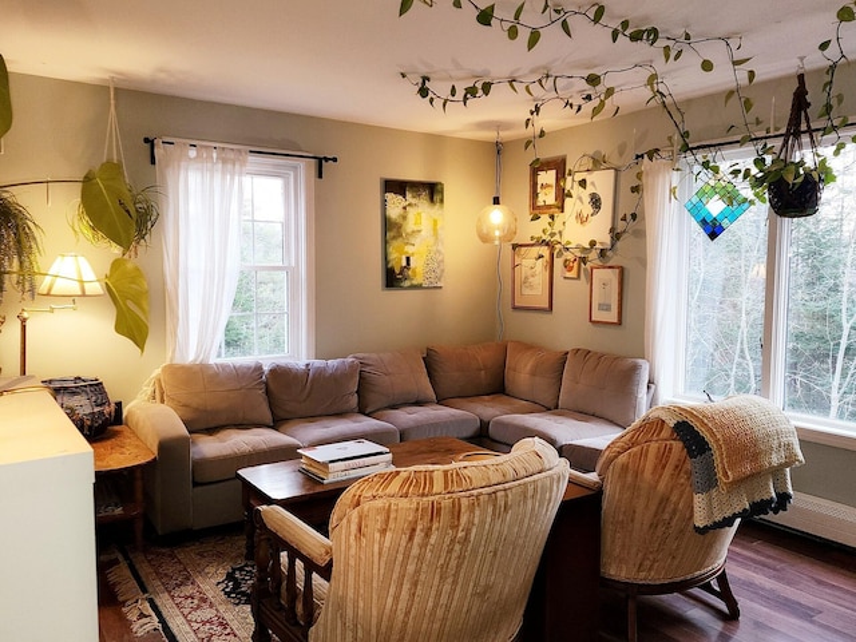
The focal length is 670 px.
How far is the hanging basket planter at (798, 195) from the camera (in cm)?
309.4
